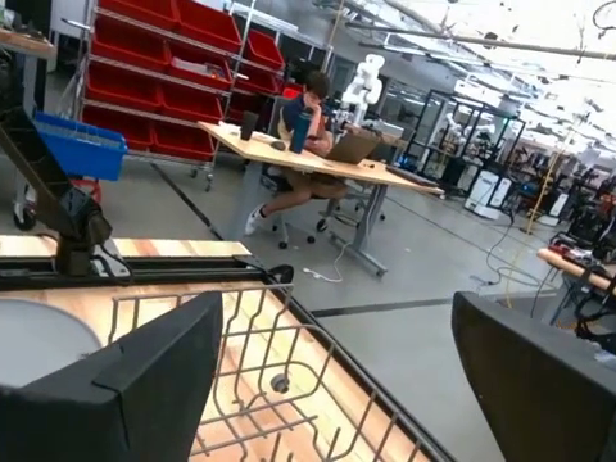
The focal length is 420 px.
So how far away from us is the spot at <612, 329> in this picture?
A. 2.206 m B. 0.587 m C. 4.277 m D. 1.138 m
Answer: A.
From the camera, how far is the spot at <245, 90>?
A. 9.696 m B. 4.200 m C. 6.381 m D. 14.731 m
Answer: B.
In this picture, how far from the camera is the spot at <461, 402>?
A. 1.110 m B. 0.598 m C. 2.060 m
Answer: C.
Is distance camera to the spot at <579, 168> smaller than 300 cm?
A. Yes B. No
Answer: B.
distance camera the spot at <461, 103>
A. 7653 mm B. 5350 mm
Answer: B.
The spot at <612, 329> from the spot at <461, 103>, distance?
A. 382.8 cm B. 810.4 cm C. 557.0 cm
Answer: A.
